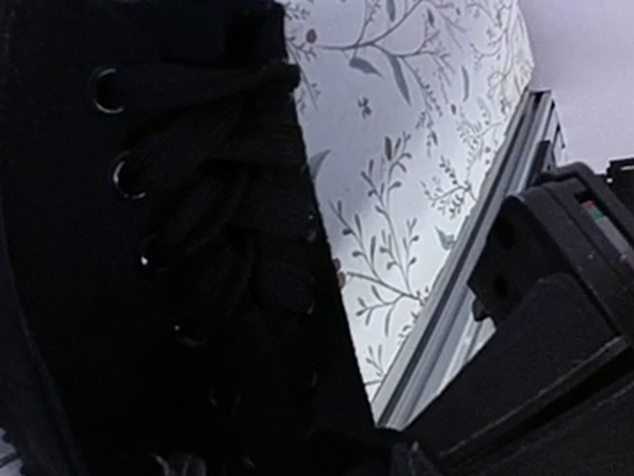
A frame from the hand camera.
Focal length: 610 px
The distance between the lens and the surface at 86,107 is 0.10 m.
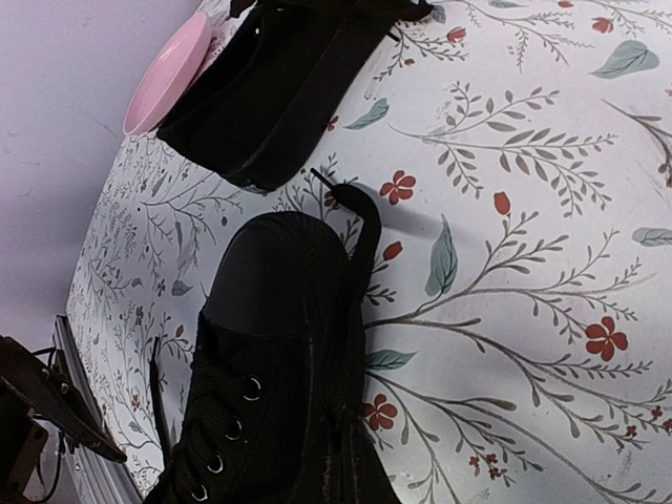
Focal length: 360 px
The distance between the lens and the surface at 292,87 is 0.17 m.
